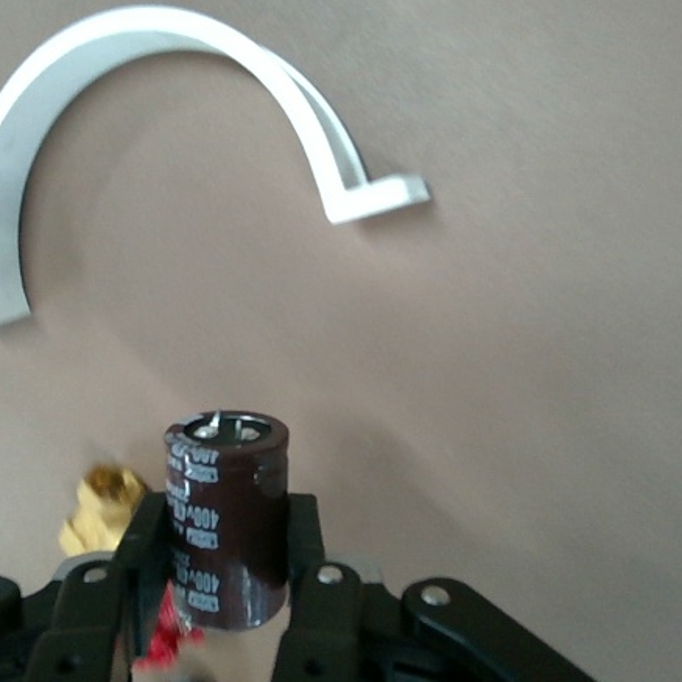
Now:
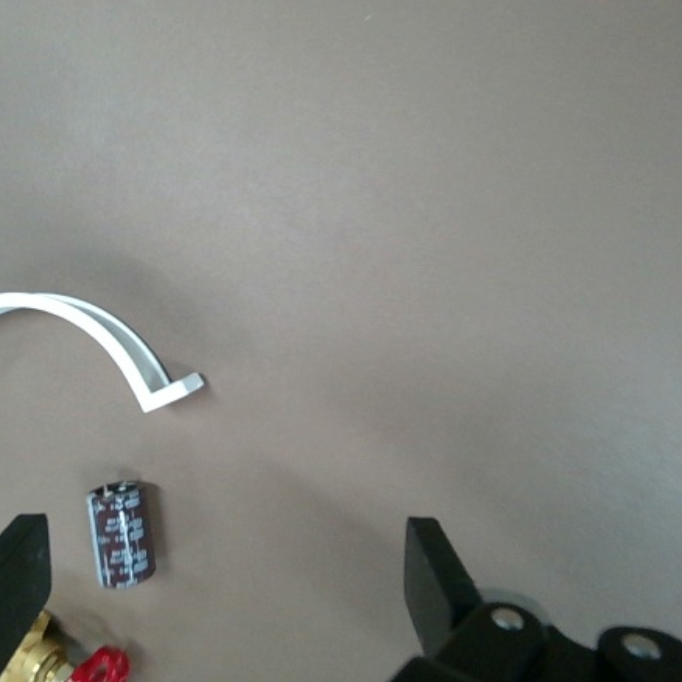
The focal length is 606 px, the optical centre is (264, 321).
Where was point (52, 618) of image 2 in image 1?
[147, 491]
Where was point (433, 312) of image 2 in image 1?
out of view
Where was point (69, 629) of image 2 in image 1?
hidden
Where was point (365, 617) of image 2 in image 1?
[613, 604]
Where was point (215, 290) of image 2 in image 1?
[479, 40]
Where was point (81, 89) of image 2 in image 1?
out of view
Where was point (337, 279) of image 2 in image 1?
out of view
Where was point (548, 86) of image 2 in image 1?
out of view
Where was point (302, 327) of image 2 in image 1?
[627, 119]
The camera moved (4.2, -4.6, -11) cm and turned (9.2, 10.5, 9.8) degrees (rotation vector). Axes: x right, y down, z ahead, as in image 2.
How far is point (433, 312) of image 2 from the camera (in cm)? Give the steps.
In image 1: out of view, so can't triangulate
Estimated depth ~ 29.3 cm
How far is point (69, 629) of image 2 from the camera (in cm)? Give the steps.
In image 1: hidden, so can't triangulate
Estimated depth ~ 33.6 cm
